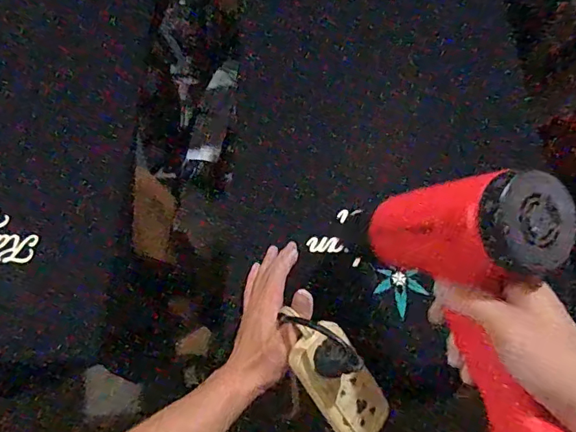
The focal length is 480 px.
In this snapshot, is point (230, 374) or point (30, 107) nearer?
point (30, 107)

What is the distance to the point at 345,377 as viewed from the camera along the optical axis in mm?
458

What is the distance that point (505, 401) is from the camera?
1.113 feet

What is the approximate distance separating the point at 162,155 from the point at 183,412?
10.18 inches

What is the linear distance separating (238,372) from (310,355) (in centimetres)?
7.9

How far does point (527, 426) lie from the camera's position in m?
0.324

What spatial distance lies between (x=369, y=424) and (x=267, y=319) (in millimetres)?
139

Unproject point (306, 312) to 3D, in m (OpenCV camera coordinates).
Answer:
(0.017, 0.091, 0.455)

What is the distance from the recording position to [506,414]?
1.105 ft

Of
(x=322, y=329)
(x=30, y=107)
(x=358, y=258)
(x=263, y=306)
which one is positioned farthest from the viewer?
(x=358, y=258)

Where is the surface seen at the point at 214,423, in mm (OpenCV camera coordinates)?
(-70, 196, 453)

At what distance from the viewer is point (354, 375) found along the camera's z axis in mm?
462

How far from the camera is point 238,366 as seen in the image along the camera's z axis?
47.1cm

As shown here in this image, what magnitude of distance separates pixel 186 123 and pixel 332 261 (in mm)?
238

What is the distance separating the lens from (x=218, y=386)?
0.472 meters

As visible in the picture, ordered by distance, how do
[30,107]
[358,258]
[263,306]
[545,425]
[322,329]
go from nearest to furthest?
[545,425] < [30,107] < [322,329] < [263,306] < [358,258]

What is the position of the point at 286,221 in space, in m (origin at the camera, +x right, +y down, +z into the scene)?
(-0.002, 0.007, 0.585)

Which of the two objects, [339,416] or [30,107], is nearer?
[30,107]

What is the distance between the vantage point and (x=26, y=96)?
360 millimetres

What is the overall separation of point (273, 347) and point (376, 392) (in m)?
0.110

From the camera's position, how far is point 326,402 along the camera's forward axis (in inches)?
17.42

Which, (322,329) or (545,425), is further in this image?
(322,329)

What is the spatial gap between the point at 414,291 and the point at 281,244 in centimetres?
16.4
